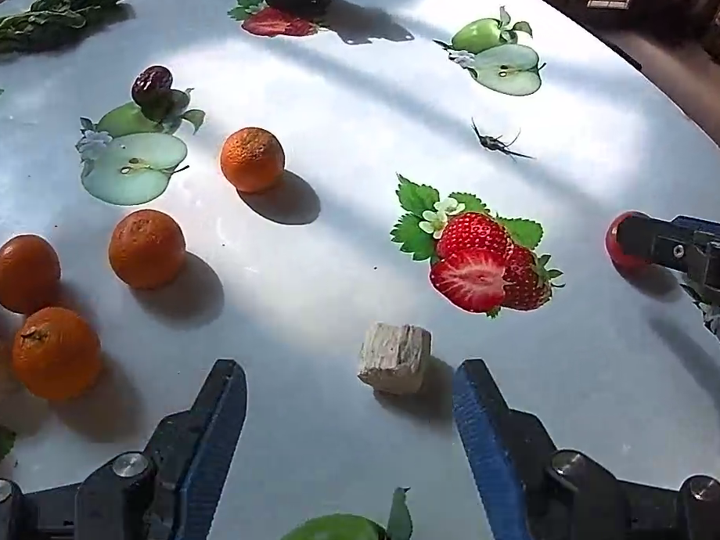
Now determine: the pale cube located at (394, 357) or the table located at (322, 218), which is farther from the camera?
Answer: the table
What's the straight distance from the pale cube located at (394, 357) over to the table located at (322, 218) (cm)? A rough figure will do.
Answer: 9 centimetres
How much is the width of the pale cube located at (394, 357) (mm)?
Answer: 26 millimetres
